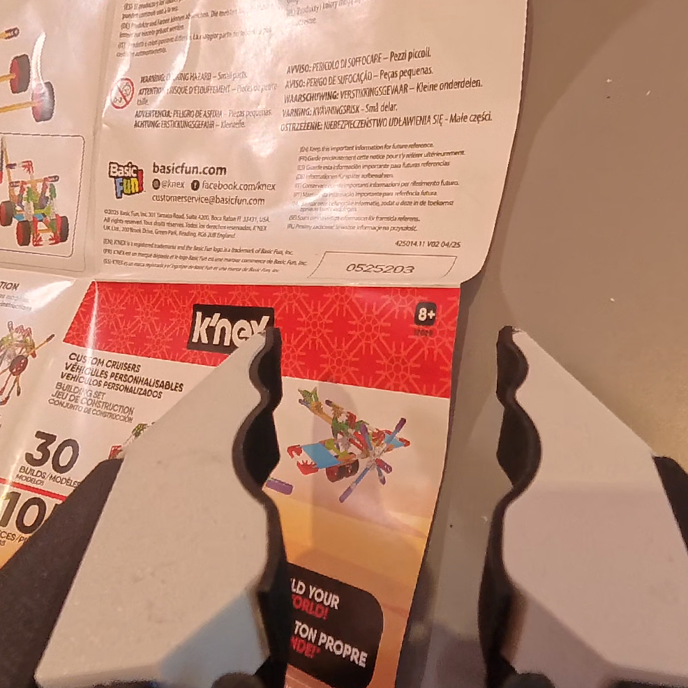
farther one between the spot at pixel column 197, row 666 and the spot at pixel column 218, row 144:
The spot at pixel column 218, row 144
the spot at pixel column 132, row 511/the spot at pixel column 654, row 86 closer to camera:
The spot at pixel column 132, row 511
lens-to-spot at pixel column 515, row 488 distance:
3.9 in
